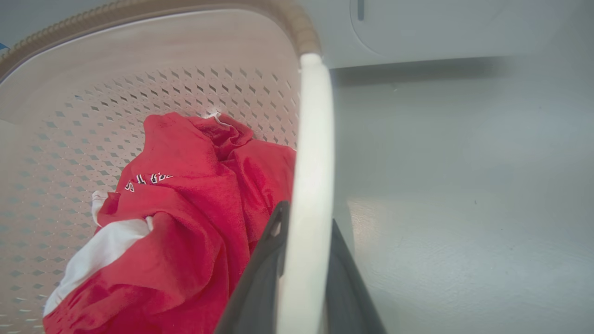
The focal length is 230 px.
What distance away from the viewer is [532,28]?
0.180 meters
